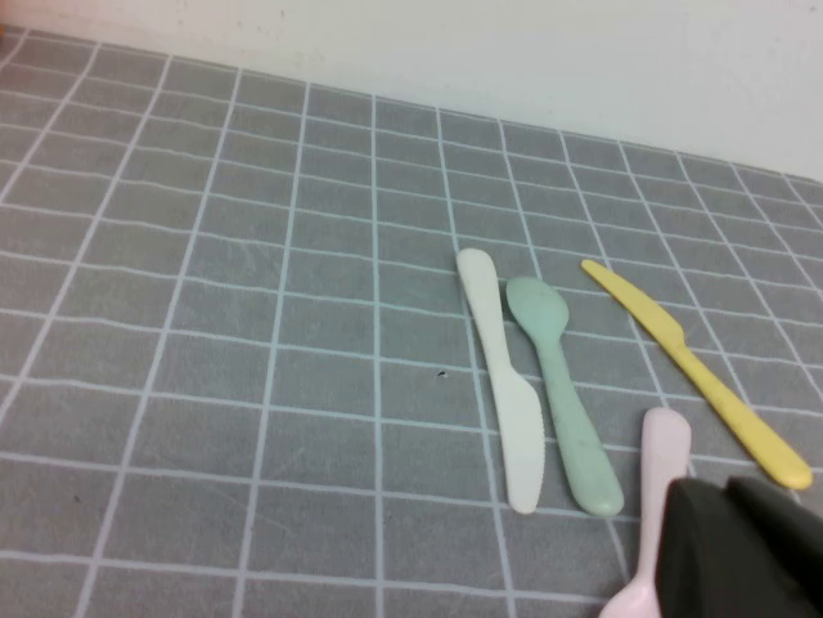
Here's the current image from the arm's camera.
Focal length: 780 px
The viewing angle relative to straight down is 51°.
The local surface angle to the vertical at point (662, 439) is 83°.
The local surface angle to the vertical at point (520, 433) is 86°.
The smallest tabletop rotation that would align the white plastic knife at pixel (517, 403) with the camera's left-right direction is 84°.
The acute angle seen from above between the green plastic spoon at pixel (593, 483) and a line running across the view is 82°.
